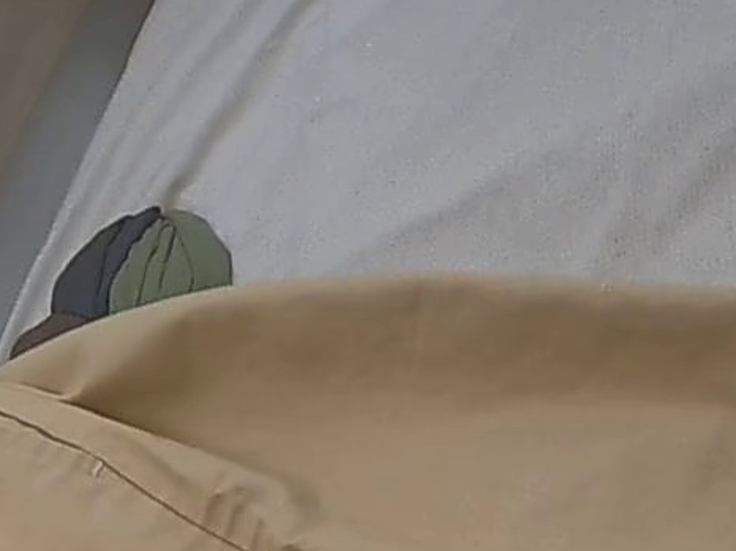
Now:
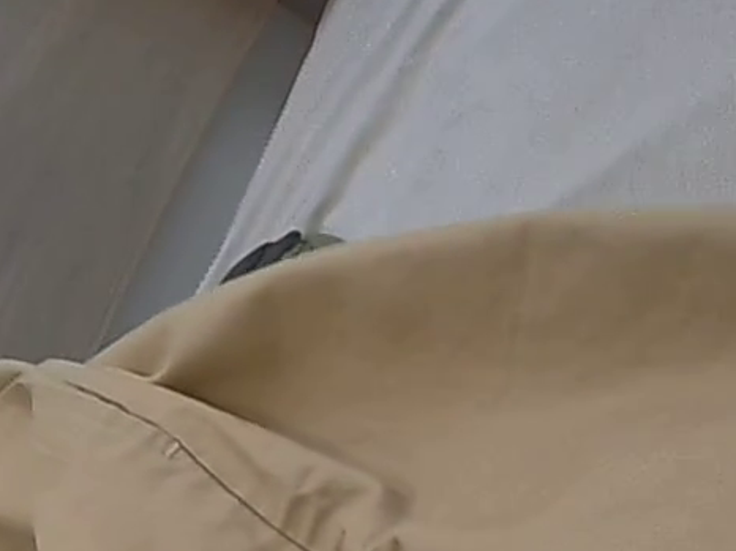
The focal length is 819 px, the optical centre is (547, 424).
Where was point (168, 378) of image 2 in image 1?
[81, 397]
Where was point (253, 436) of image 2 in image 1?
[169, 449]
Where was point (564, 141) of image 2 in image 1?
[425, 160]
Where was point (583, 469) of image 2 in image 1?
[465, 481]
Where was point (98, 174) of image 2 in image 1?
out of view
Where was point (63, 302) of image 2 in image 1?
out of view
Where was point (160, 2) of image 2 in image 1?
out of view
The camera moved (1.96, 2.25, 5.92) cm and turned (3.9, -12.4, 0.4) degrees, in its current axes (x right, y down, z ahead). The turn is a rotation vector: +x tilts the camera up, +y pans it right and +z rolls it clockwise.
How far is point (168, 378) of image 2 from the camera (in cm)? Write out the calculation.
Same point in image 1: (81, 397)
Lens distortion: too large to triangulate
Estimated depth ≈ 26.1 cm
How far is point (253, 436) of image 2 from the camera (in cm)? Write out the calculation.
Same point in image 1: (169, 449)
Lens distortion: too large to triangulate
Estimated depth ≈ 22.9 cm
